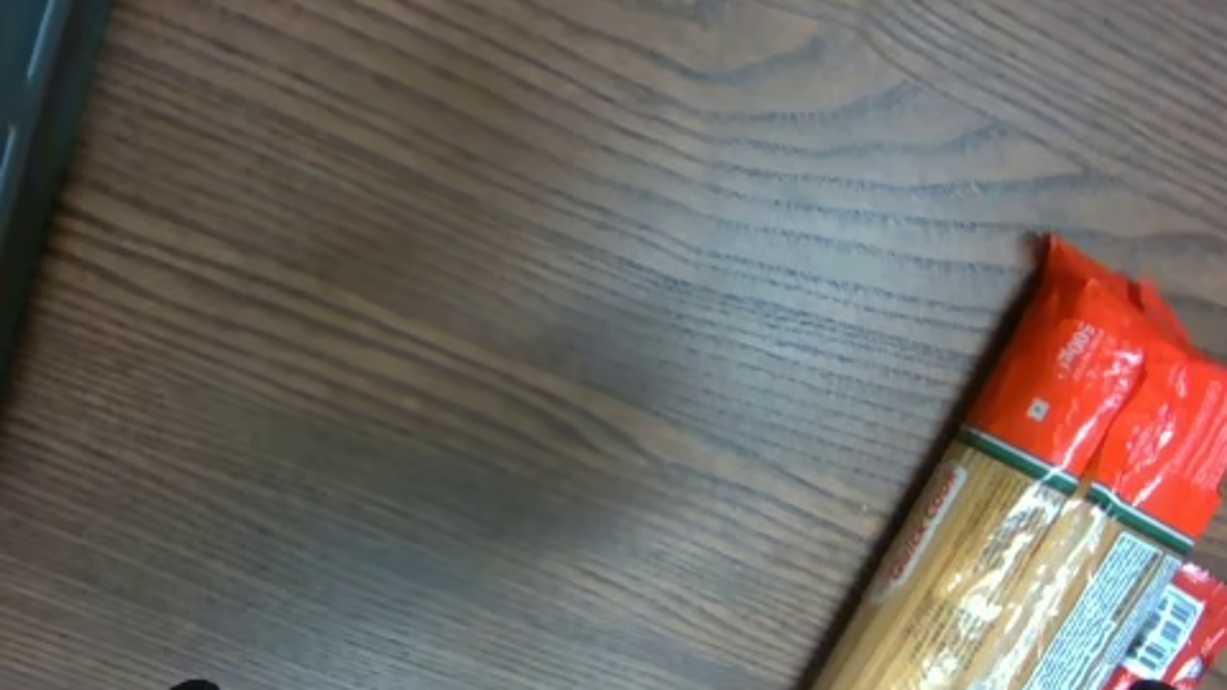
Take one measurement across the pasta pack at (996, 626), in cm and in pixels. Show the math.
Real span ≈ 8.1 cm
Edges: (882, 563), (1103, 685)
Span in pixels = √((1103 - 882)² + (685 - 563)²) = 252 px
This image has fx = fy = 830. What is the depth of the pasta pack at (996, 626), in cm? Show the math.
Depth = focal length · real span / span in pixels = 830 · 8.1 / 252 = 26.7 cm
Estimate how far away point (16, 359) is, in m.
0.24
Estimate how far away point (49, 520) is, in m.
0.25
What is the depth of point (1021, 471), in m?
0.25
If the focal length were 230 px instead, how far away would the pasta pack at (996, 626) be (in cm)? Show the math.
Depth = focal length · real span / span in pixels = 230 · 8.1 / 252 = 7.4 cm
